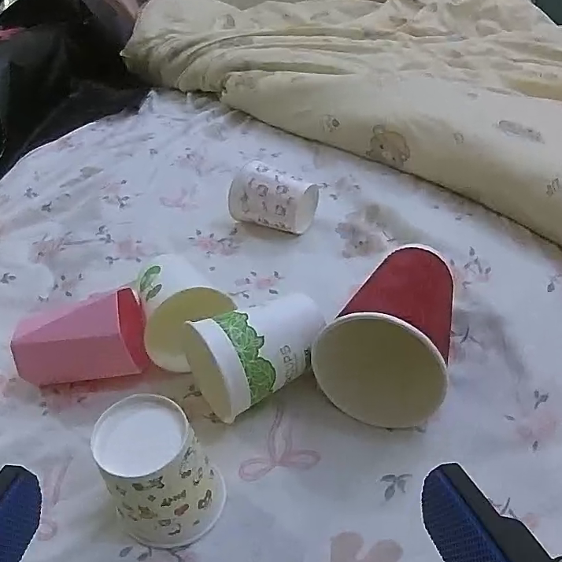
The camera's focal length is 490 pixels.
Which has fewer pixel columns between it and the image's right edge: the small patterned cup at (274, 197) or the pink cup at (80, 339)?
The small patterned cup.
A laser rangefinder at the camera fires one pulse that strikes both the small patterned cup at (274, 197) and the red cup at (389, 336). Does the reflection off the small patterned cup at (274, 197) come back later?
Yes.
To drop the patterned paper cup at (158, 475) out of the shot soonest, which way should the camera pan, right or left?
Right.
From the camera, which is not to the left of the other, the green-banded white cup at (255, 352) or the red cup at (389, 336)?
The red cup.
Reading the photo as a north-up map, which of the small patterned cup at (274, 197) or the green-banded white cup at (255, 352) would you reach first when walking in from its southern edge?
The green-banded white cup.
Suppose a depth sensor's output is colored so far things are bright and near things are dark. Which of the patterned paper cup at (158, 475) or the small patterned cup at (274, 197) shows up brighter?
The small patterned cup.
